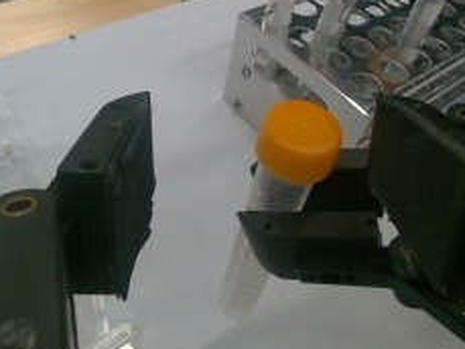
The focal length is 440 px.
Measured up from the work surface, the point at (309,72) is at 7.2 centimetres.
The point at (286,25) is 7.5 centimetres above the work surface.
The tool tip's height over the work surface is 13.5 centimetres.
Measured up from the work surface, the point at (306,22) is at 7.5 centimetres.
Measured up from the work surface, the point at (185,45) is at 0.0 centimetres.
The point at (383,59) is 7.7 centimetres above the work surface.
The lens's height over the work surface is 21.8 centimetres.
